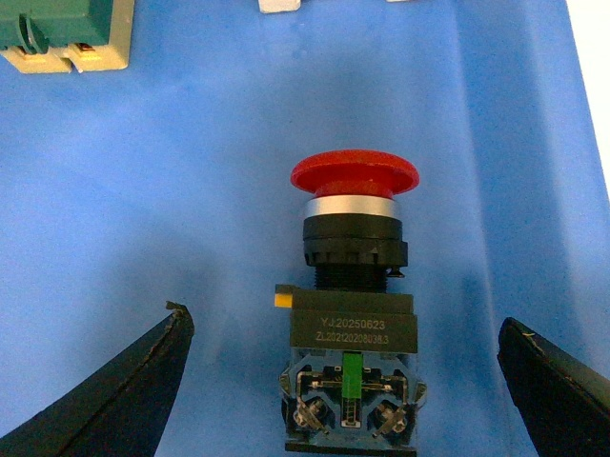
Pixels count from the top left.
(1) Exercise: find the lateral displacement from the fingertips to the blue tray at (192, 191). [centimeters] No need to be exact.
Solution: 5 cm to the left
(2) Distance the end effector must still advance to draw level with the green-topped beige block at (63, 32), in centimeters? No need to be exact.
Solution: ~7 cm
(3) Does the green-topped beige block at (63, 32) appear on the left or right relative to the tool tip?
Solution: left
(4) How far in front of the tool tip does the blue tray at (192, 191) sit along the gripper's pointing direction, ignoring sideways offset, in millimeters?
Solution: ~52 mm
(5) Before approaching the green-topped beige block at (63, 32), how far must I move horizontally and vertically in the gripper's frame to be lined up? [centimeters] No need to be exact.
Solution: 9 cm to the left, then 6 cm up
